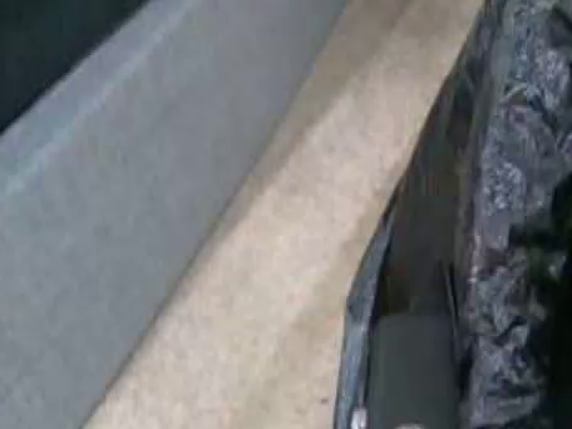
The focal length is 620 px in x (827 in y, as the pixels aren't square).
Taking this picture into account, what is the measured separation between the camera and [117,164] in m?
0.570

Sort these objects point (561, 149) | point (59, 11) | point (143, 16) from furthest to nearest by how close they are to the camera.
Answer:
point (143, 16)
point (59, 11)
point (561, 149)

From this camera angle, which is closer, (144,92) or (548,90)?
(548,90)

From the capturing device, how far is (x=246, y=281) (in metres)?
0.633

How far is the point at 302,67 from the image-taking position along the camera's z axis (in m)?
0.803

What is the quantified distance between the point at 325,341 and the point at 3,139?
10.99 inches

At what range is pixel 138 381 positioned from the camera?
0.594 metres

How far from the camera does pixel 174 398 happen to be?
0.570m

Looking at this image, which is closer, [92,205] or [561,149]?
[561,149]

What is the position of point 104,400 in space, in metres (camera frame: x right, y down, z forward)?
(-0.161, 0.128, 0.590)

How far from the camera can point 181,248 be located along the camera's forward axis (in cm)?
64.7

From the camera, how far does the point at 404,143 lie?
0.700 m

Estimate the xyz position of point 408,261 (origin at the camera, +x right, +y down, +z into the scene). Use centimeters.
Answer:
(2.7, 0.8, 13.3)

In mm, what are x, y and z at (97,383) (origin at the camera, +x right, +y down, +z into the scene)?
(-165, 114, 583)

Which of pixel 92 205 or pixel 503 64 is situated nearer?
pixel 503 64

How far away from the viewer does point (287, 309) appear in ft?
1.961

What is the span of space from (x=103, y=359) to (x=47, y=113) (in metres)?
0.166

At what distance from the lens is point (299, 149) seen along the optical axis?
0.740 m

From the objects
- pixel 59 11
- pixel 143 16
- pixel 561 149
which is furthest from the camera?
pixel 143 16

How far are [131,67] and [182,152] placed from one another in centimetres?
8.5

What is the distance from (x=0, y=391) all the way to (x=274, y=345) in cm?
21.5

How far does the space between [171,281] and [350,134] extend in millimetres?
242

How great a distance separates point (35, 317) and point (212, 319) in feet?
0.501
